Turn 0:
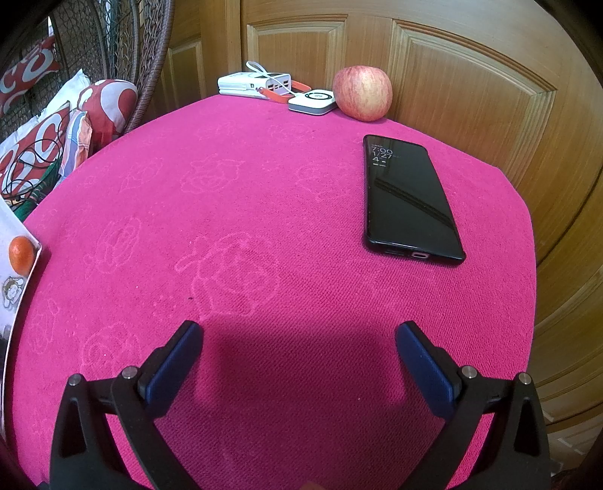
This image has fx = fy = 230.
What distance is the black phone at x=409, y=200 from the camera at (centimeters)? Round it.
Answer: 16 centimetres
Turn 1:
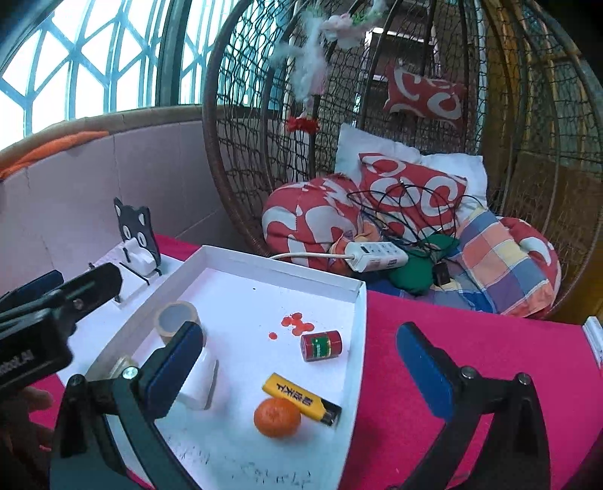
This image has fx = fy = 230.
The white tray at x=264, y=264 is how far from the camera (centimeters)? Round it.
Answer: 33 centimetres
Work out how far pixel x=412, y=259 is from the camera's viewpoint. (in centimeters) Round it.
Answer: 42 centimetres
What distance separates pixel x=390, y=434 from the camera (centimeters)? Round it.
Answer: 16 centimetres
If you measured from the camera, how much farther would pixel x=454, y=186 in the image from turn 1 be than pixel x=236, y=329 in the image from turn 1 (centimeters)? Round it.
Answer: 34 centimetres
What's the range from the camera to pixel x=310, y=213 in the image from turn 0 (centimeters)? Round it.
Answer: 16 centimetres
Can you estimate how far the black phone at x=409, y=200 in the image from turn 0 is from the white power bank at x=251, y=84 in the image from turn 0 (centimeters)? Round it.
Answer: 35 centimetres
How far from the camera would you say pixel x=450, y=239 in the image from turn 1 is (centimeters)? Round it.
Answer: 54 centimetres
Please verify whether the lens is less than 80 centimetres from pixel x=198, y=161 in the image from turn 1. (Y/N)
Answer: Y
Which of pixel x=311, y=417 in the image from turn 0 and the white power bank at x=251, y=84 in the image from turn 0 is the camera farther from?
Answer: the white power bank at x=251, y=84 in the image from turn 0
